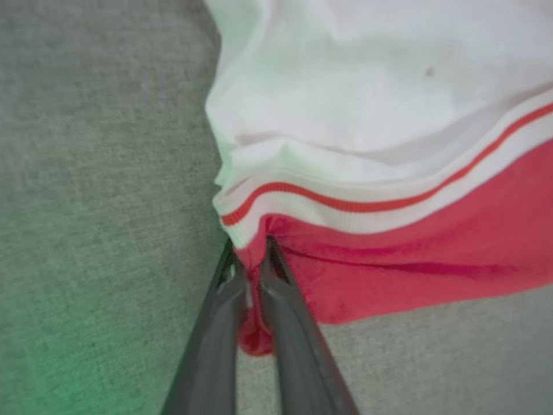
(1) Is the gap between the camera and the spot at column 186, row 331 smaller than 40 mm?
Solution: No.
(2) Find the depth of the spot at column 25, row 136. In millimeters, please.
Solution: 61 mm.
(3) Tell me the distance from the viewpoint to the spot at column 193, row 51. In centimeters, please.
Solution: 7.1 cm.
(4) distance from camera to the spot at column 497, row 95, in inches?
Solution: 4.1 in.
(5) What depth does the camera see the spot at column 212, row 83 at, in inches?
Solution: 2.9 in.
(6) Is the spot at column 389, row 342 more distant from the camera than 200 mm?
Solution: No.
